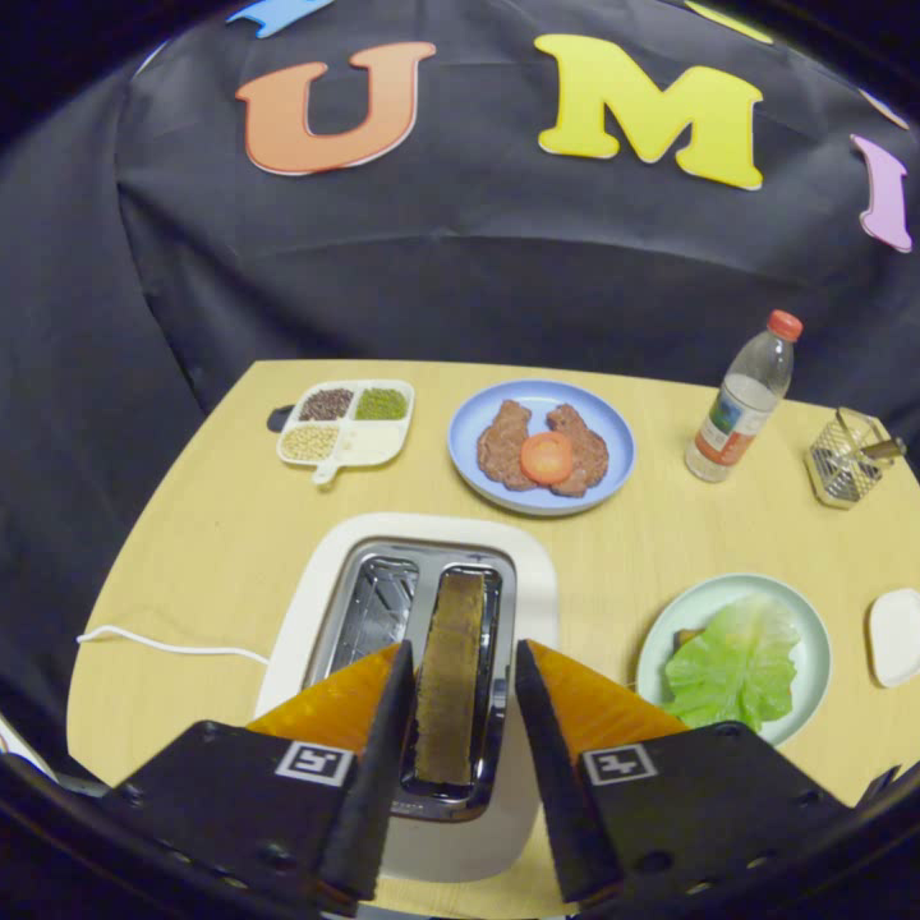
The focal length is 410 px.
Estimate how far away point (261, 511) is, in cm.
40.7
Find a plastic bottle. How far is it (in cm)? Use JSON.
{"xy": [763, 366], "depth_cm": 30.3}
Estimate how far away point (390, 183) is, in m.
0.459
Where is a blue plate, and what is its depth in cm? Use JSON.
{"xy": [542, 394], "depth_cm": 51.0}
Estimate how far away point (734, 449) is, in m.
0.379
